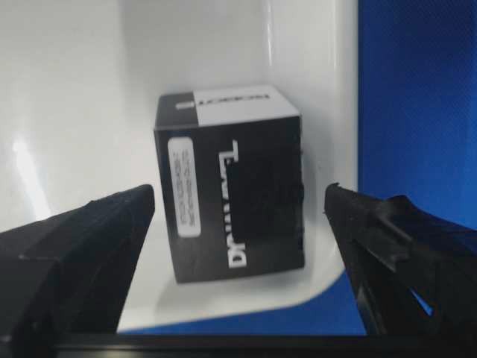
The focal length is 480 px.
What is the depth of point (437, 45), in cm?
20.5
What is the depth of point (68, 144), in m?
0.20
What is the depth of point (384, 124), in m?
0.21
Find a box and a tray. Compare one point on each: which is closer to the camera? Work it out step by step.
Box: at (232, 187), depth ~ 14.7 cm
Tray: at (75, 112), depth ~ 19.8 cm
Compare the depths: 14.7 < 19.8
Answer: box
